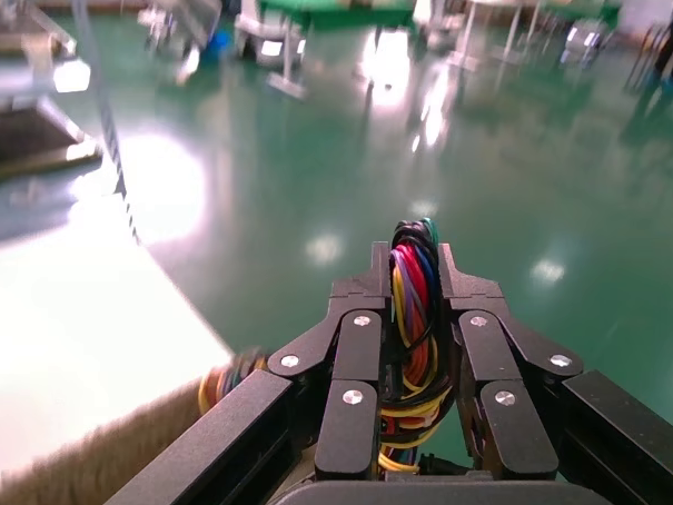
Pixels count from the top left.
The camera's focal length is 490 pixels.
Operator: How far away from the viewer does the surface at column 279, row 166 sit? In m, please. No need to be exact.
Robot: 2.6 m.
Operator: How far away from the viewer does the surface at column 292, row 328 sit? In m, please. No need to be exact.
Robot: 1.7 m.
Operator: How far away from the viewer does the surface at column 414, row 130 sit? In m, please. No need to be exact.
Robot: 3.2 m.
